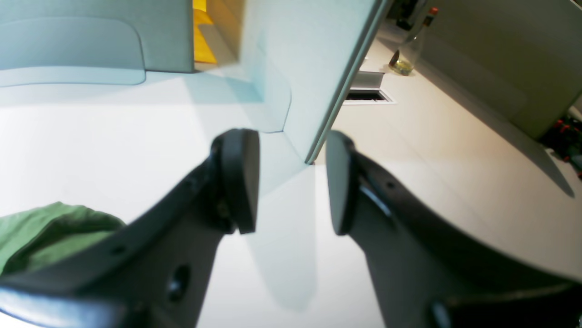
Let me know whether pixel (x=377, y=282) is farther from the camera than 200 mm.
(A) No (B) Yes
(A)
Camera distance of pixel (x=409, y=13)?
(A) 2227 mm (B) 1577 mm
(B)
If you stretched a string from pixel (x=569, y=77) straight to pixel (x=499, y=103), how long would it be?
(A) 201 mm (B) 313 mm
(A)
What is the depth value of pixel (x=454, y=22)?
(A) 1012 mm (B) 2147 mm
(A)
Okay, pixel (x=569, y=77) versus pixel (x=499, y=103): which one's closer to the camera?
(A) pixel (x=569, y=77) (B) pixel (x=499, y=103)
(A)
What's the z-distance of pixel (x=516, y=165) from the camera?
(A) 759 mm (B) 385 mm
(A)
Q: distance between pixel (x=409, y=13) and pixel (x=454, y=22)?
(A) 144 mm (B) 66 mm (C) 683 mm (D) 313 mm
(C)
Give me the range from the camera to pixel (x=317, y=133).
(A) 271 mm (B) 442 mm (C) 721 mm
(B)
